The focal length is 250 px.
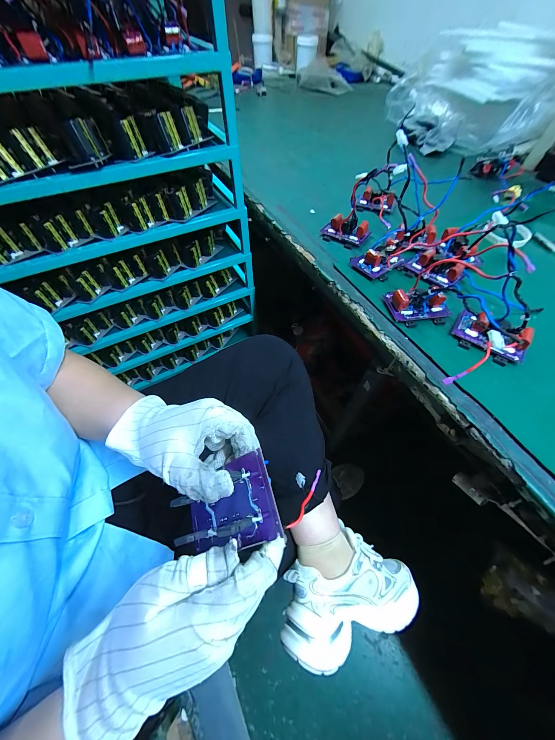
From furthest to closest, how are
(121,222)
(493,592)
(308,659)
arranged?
1. (493,592)
2. (121,222)
3. (308,659)

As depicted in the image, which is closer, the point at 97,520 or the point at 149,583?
the point at 149,583

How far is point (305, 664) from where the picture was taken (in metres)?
0.330

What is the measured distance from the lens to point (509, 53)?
0.712 m

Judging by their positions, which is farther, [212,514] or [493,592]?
[493,592]

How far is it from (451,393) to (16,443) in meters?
0.471

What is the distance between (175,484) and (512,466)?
0.369m

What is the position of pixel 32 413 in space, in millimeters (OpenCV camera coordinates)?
(-208, 37, 213)

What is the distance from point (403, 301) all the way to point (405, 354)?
3.41 inches

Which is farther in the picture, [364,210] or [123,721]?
[364,210]

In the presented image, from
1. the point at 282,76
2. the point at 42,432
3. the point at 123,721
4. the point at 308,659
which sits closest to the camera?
the point at 123,721

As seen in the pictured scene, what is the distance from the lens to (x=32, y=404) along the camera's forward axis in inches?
8.48

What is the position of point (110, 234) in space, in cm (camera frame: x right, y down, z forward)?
(-36.5, -29.6, 55.2)

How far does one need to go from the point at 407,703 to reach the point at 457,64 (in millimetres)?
1919

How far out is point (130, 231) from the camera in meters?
0.565

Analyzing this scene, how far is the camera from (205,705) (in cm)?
66.1

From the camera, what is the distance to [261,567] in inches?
6.64

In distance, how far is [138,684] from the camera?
5.89 inches

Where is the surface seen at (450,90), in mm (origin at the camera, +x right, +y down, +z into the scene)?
(588, -947, 854)

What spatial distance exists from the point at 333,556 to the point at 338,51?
2.314m

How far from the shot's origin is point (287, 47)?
1.571 meters

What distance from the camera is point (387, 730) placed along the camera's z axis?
0.636 m

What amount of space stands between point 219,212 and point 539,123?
3.087 feet
